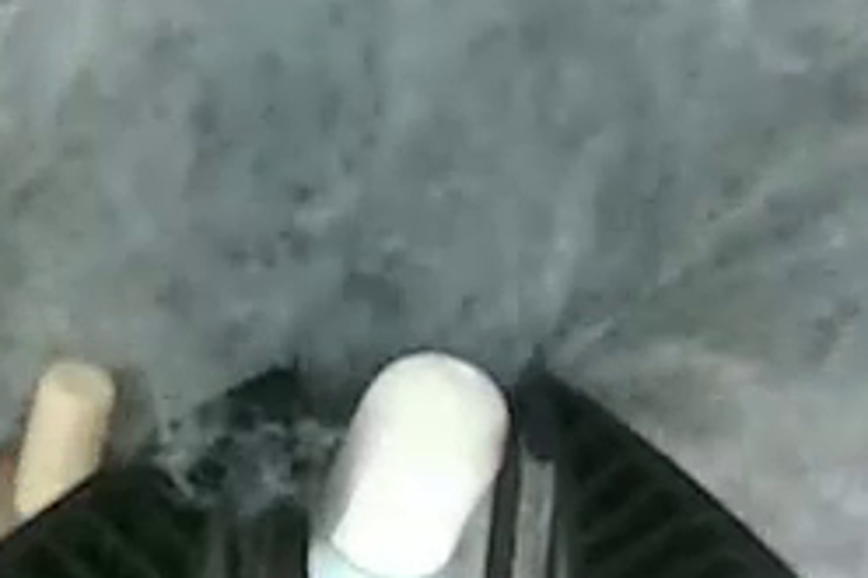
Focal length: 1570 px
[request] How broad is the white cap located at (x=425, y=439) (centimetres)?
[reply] 1.1 cm
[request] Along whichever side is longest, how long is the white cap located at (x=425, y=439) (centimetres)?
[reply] 1.8 cm
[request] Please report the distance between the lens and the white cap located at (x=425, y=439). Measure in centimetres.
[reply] 11.9 cm
